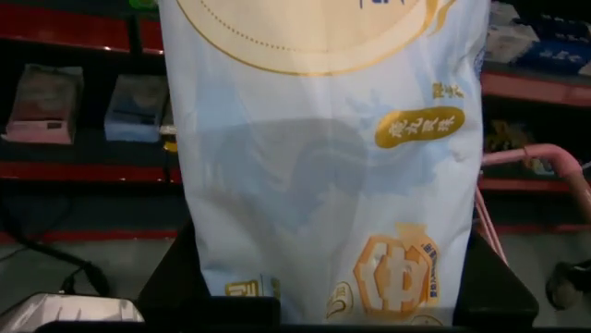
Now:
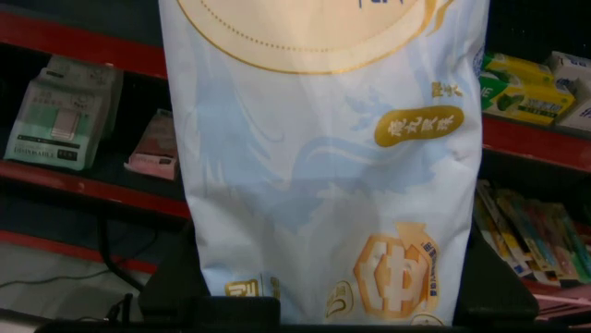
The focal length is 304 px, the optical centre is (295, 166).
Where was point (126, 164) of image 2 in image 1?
[6, 137]
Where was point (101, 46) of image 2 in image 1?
out of view
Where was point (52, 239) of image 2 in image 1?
out of view
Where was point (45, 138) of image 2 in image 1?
out of view
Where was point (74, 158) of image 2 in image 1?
out of view
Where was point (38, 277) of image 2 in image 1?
out of view
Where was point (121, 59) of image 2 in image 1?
out of view
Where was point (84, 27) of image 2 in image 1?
out of view
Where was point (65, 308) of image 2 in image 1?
out of view
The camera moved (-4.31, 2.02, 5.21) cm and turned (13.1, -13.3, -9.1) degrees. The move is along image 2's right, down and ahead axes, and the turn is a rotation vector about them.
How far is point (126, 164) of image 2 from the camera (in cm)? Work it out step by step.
In image 1: (6, 137)
Lens distortion: small
With the camera's turn undone = (6, 137) rotated by (-13.1, 13.3, 9.1) degrees = (121, 173)
Parallax in y = 173 - 164 = 9 px, too small to triangulate
Estimated depth ≈ 72.4 cm
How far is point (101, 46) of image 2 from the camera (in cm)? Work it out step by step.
In image 1: out of view, so can't triangulate
Estimated depth ≈ 38.5 cm
